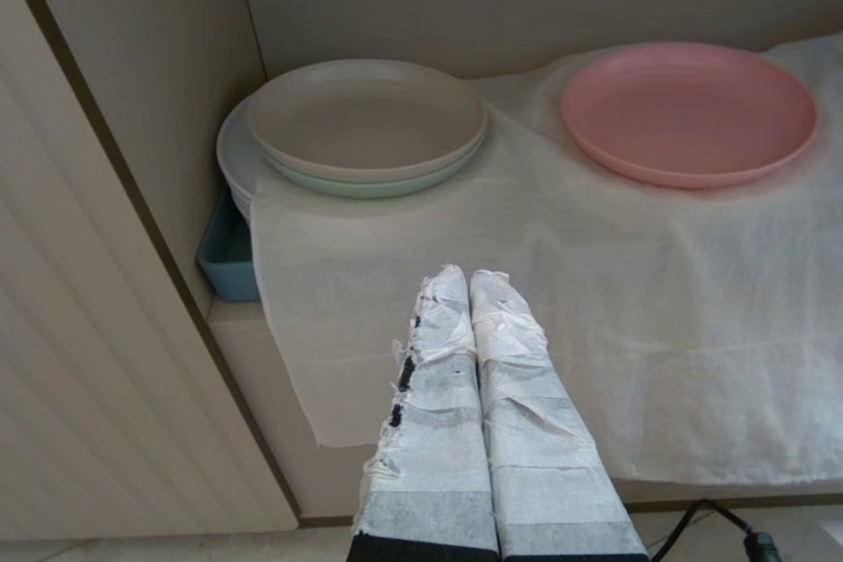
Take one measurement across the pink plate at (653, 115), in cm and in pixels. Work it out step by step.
Real size ≈ 19.5 cm
Opposite edges: (562, 115), (816, 115)
Apparent size = 816 − 562 = 254 px
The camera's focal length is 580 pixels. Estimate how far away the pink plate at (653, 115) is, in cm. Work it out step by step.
Depth = focal length × real size / apparent size = 580 × 19.5 / 254 = 44.5 cm
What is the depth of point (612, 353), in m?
0.45
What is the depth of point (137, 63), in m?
0.35
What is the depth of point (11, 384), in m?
0.45
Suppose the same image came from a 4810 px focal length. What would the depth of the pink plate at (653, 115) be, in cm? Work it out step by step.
Depth = focal length × real size / apparent size = 4810 × 19.5 / 254 = 369.3 cm
